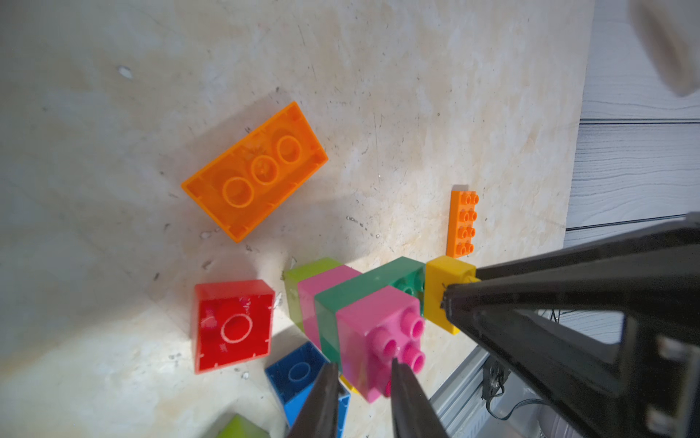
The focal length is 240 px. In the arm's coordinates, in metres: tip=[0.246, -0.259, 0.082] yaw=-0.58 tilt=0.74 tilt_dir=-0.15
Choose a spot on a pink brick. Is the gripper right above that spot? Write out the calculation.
Pink brick: at (380, 323)
Spot straight below the gripper: (358, 371)
Error right in the picture ≈ 0.005 m
Error up in the picture ≈ 0.020 m
Picture right, in the arm's axes = (cos(yaw), sin(yaw)) = (cos(-0.58), sin(-0.58)) = (0.836, -0.548)
Picture up, in the arm's axes = (-sin(yaw), cos(yaw)) = (0.548, 0.836)
Move = error right * picture right + error up * picture up = 0.005 * (0.836, -0.548) + 0.020 * (0.548, 0.836) = (0.015, 0.014) m
New position = tip + move = (0.246, -0.259) + (0.015, 0.014) = (0.261, -0.245) m
Length of the move = sqrt(0.015^2 + 0.014^2) = 0.021 m
Lined up (within 0.02 m)? 0.021 >= 0.02, so no
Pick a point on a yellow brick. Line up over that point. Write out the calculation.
Yellow brick: at (448, 271)
Spot straight below the gripper: (358, 371)
Error right in the picture ≈ 0.049 m
Error up in the picture ≈ 0.029 m
Picture right, in the arm's axes = (cos(yaw), sin(yaw)) = (cos(-0.58), sin(-0.58)) = (0.836, -0.548)
Picture up, in the arm's axes = (-sin(yaw), cos(yaw)) = (0.548, 0.836)
Move = error right * picture right + error up * picture up = 0.049 * (0.836, -0.548) + 0.029 * (0.548, 0.836) = (0.057, -0.003) m
New position = tip + move = (0.246, -0.259) + (0.057, -0.003) = (0.303, -0.262) m
Length of the move = sqrt(0.057^2 + (-0.003)^2) = 0.057 m
Already lined up (within 0.02 m)? 0.057 >= 0.02, so no
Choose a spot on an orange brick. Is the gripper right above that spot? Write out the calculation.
Orange brick: at (244, 184)
Spot straight below the gripper: (358, 371)
Error right in the picture ≈ -0.021 m
Error up in the picture ≈ 0.066 m
Picture right, in the arm's axes = (cos(yaw), sin(yaw)) = (cos(-0.58), sin(-0.58)) = (0.836, -0.548)
Picture up, in the arm's axes = (-sin(yaw), cos(yaw)) = (0.548, 0.836)
Move = error right * picture right + error up * picture up = -0.021 * (0.836, -0.548) + 0.066 * (0.548, 0.836) = (0.019, 0.067) m
New position = tip + move = (0.246, -0.259) + (0.019, 0.067) = (0.265, -0.192) m
Length of the move = sqrt(0.019^2 + 0.067^2) = 0.070 m
Lined up (within 0.02 m)? 0.070 >= 0.02, so no
